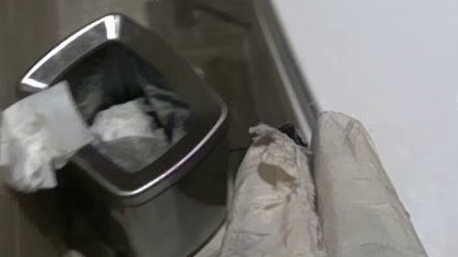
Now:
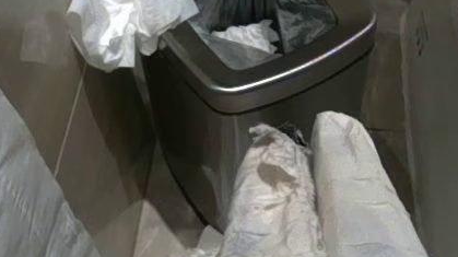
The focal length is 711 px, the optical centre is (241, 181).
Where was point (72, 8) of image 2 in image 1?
[1, 161]
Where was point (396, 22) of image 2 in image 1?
[240, 49]
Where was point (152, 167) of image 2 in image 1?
[72, 224]
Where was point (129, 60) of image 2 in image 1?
[50, 181]
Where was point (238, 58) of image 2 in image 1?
[130, 155]
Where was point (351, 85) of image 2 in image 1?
[217, 156]
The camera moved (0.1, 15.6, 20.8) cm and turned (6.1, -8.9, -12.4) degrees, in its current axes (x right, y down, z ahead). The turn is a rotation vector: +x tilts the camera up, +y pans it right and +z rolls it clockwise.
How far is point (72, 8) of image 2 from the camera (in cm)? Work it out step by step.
Same point in image 1: (1, 161)
Lens distortion: small
With the camera's turn undone = (1, 161) rotated by (-6.1, 8.9, 12.4) degrees = (120, 198)
Disparity in y = 198 - 8 = 190 px
Pixels from centre = 198 - 181 = 17 px
Depth = (focal length × move down - pixels from centre × move ahead) / disparity = (711 × 15.6 - 17 × 20.8) / 190 = (11091.6 - 353.6) / 190 = 10738 / 190 = 56.5 cm
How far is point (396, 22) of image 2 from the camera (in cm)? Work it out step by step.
Same point in image 1: (240, 49)
Lens distortion: small
With the camera's turn undone = (240, 49) rotated by (-6.1, 8.9, 12.4) degrees = (370, 139)
Disparity in y = 139 - 22 = 117 px
Pixels from centre = 139 - 181 = -42 px
Depth = (focal length × move down - pixels from centre × move ahead) / disparity = (711 × 15.6 - (-42) × 20.8) / 117 = (11091.6 - (-873.6)) / 117 = 11965.2 / 117 = 102.3 cm
